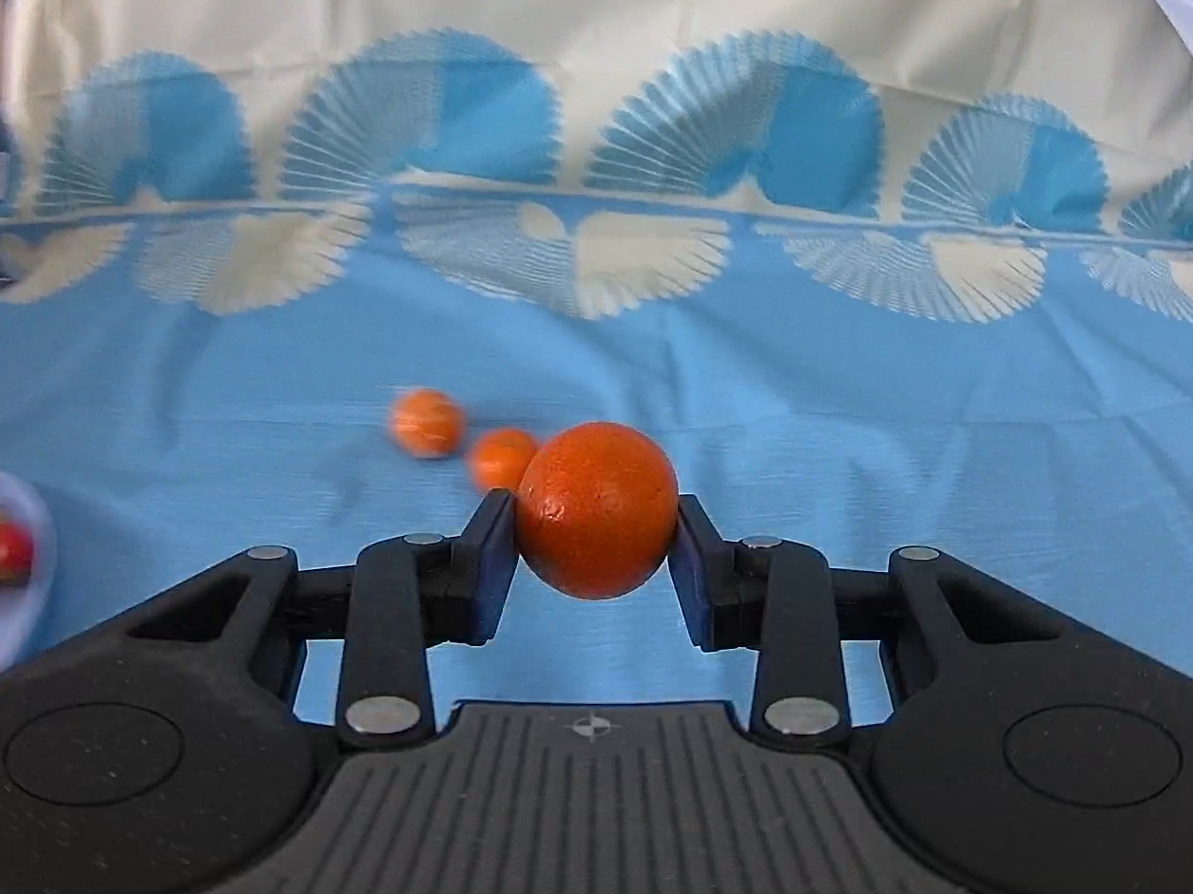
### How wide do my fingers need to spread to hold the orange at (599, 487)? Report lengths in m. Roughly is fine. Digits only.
0.03

